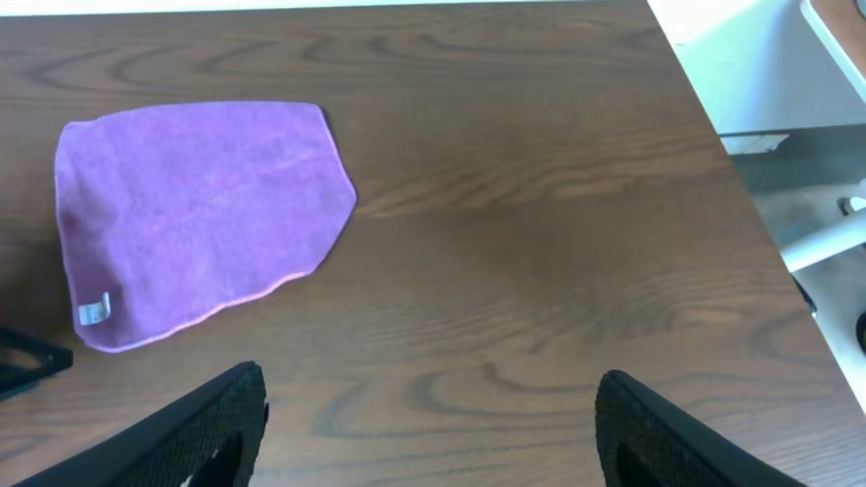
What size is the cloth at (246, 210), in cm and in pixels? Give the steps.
True size ~ 30.8 cm
Edges: (60, 240), (355, 194)
Size in the image = sqrt((355 - 60)**2 + (240 - 194)**2) = 299 px
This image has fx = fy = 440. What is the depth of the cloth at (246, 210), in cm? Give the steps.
Depth = focal length * true size / size in the image = 440 * 30.8 / 299 = 45.3 cm
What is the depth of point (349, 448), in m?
0.41
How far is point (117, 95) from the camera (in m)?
0.54
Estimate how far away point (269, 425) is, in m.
0.41
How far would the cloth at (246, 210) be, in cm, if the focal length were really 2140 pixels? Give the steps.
Depth = focal length * true size / size in the image = 2140 * 30.8 / 299 = 220.4 cm
